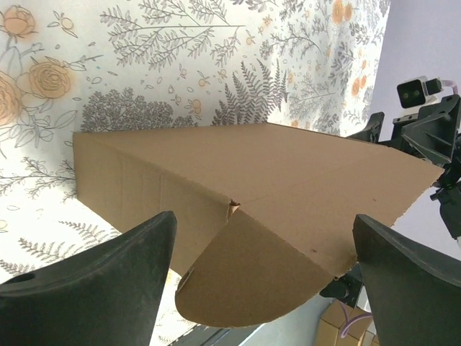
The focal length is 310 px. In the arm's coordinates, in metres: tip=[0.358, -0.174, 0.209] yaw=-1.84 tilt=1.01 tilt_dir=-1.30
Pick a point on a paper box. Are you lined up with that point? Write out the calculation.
Paper box: pixel (265, 187)
Spot straight below the gripper: (265, 215)
Offset right in the picture: about 0.027 m
Offset up in the picture: about -0.002 m
Picture right, in the arm's axes = (cos(yaw), sin(yaw)) = (cos(-1.84), sin(-1.84)) = (-0.266, -0.964)
Picture up, in the arm's axes = (-sin(yaw), cos(yaw)) = (0.964, -0.266)
Move = offset right * picture right + offset up * picture up = 0.027 * (-0.266, -0.964) + (-0.002) * (0.964, -0.266) = (-0.009, -0.025) m
Goal = tip + move = (0.358, -0.174) + (-0.009, -0.025) = (0.349, -0.199) m
Length of the move = sqrt((-0.009)^2 + (-0.025)^2) = 0.027 m
Lined up (within 0.02 m)? 0.027 >= 0.02, so no
